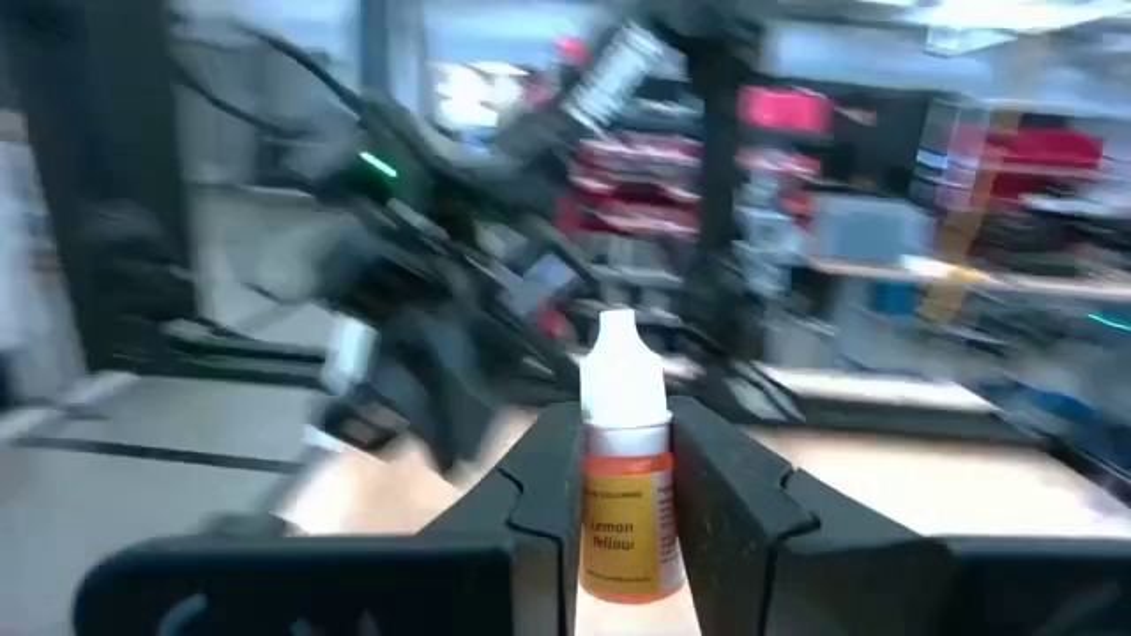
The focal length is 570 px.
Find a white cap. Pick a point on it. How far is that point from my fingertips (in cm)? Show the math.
Where the fingertips would meet: at (624, 417), depth ≈ 10.9 cm
White cap: at (617, 361), depth ≈ 10.1 cm
Forward = object depth - fingertip depth = 10.1 - 10.9 = -0.8 cm
Right of the fingertips ≈ -0.2 cm
Down from the fingertips ≈ -1.1 cm
Distance = √(forward² + right² + down²) = √((-0.8)² + (-0.2)² + (-1.1)²) = 1.4 cm
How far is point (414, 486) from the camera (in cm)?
46.3
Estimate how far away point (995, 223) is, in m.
2.940
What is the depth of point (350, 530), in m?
0.407
